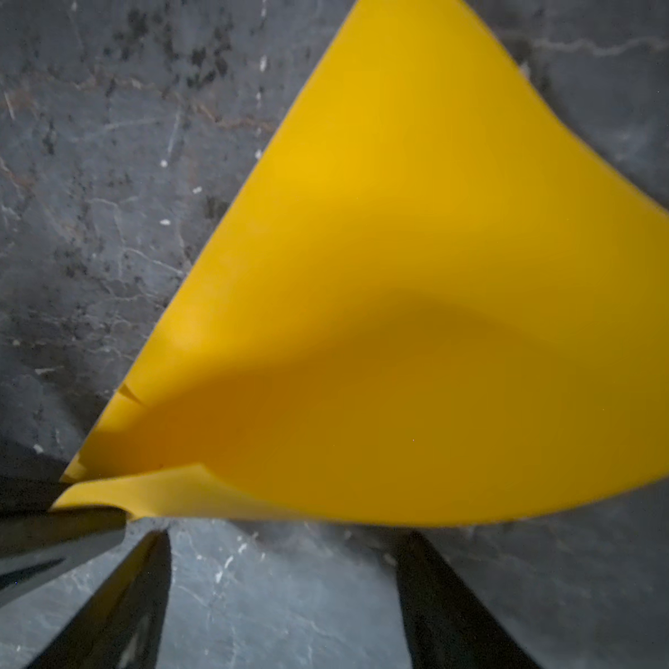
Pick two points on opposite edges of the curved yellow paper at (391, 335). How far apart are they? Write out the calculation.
Actual size ~ 10.5 cm
Edges: (218, 229), (634, 485)
Apparent size = sqrt((634 - 218)**2 + (485 - 229)**2) = 488 px
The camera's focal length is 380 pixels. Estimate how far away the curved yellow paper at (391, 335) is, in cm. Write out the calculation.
Distance from the camera = focal length * actual size / apparent size = 380 * 10.5 / 488 = 8.2 cm
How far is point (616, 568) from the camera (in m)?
0.084
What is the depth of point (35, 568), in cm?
9.8
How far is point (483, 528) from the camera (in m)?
0.090
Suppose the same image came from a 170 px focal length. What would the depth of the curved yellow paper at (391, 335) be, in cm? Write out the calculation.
Distance from the camera = focal length * actual size / apparent size = 170 * 10.5 / 488 = 3.7 cm
